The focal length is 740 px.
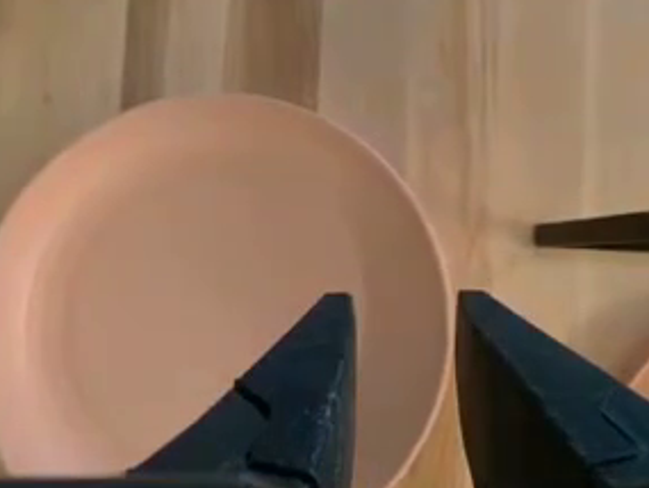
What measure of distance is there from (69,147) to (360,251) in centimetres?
13.5

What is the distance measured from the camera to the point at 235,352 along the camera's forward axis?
1.099ft

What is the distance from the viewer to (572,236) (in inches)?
12.88

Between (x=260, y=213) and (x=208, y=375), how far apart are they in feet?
0.25

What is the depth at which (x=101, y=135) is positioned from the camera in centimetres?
31.2

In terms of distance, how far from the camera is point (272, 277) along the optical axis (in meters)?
0.34

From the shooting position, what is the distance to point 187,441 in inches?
2.54

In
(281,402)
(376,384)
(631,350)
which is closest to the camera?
(281,402)

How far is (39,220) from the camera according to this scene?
1.044ft

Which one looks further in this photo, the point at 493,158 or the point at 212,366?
the point at 493,158

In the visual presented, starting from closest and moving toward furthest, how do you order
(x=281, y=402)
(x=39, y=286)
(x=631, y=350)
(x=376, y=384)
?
1. (x=281, y=402)
2. (x=39, y=286)
3. (x=376, y=384)
4. (x=631, y=350)

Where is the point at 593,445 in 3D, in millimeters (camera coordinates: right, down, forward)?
(23, 17, 64)

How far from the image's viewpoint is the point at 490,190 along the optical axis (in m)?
0.35

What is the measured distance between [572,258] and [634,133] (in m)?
0.07

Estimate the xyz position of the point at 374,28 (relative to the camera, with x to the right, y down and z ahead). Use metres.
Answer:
(0.024, -0.103, 0.346)

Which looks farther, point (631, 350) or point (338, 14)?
point (631, 350)

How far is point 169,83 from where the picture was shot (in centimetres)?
33.0

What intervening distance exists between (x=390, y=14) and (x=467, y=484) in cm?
22.5

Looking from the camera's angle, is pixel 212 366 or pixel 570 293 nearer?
pixel 212 366

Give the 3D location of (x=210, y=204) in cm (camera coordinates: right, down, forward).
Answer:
(-5.1, -1.8, 33.2)

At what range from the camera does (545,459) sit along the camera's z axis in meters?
0.07

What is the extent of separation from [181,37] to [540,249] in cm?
19.8

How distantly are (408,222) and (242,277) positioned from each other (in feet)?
0.26
